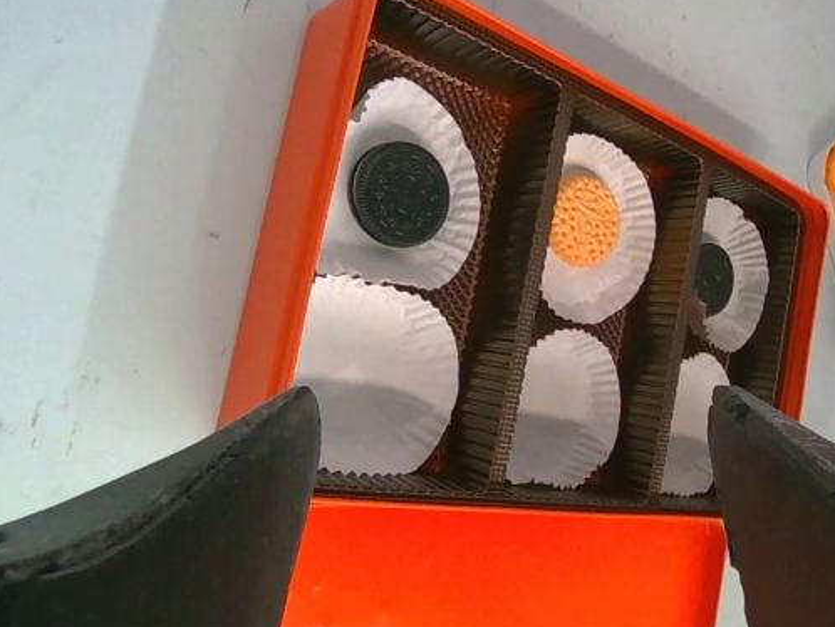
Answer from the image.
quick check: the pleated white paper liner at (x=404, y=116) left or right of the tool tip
My answer: left.

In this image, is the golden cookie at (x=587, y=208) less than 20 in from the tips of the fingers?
yes

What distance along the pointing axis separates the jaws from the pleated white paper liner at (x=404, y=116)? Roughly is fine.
Approx. 7 in.

